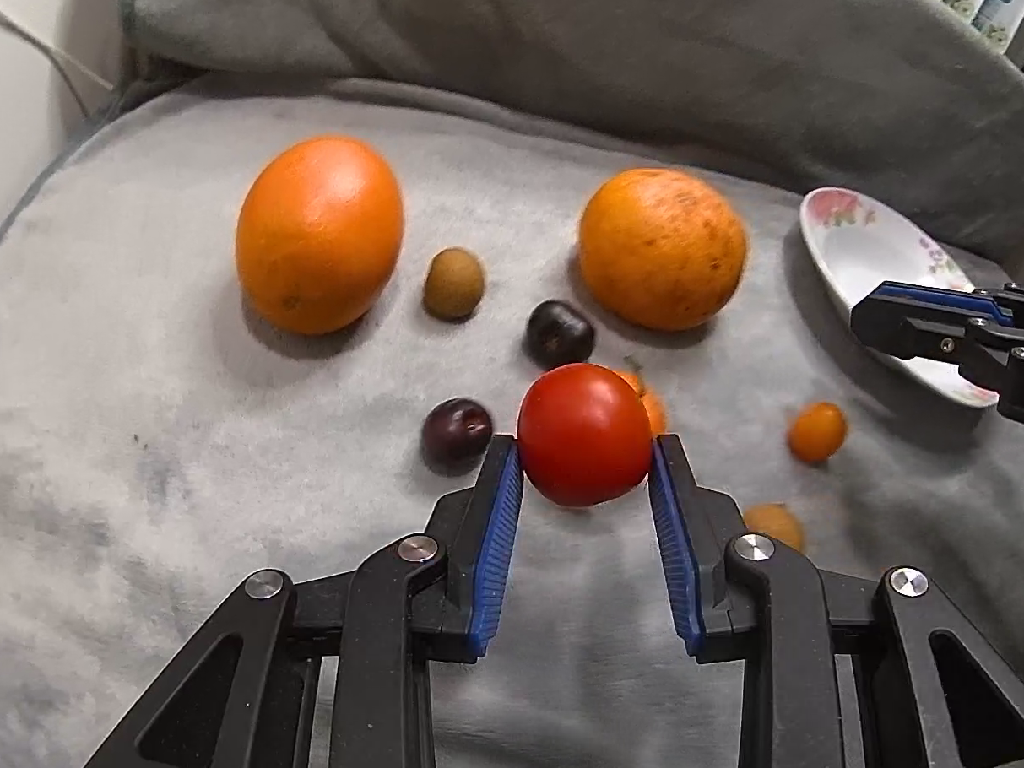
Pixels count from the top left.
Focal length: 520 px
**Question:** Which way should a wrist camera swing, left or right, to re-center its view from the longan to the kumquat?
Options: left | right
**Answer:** right

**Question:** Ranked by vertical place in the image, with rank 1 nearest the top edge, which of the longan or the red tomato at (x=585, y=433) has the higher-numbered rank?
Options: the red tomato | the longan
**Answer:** the red tomato

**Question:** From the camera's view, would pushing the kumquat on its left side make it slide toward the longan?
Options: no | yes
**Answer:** no

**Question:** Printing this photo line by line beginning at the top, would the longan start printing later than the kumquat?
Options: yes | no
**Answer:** no

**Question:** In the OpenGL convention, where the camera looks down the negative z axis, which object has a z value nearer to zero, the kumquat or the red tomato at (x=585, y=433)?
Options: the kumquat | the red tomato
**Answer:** the red tomato

